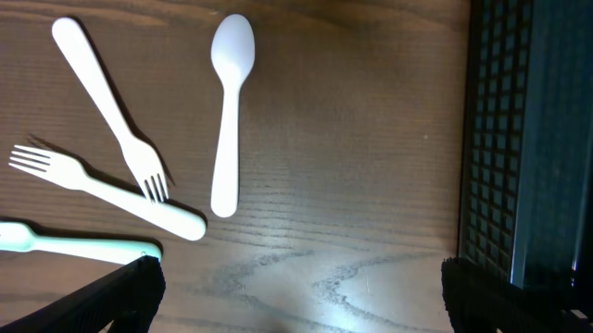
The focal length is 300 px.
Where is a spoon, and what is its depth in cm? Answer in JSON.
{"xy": [116, 251], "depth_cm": 25.4}
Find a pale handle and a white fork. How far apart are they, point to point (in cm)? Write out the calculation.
Pale handle: pixel (72, 43), depth ≈ 22.9 cm
White fork: pixel (54, 166), depth ≈ 24.5 cm
Offset in the image plane ≈ 10.0 cm
Depth offset = 24.5 - 22.9 = 1.6 cm
Straight-line distance = sqrt(offset in the image plane^2 + depth offset^2) = sqrt(10.0^2 + 1.6^2) = 10.1 cm
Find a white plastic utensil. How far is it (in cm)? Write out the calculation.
Pixel: (141, 156)
Edge pixels: (60, 19), (164, 198)
Size in the image = sqrt((164 - 60)^2 + (198 - 19)^2) = 207 px
Physical size ≈ 15.8 cm
Depth = focal length * physical size / size in the image = 300 * 15.8 / 207 = 22.9 cm
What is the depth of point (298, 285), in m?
0.262
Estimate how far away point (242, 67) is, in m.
0.231
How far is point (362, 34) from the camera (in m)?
0.233
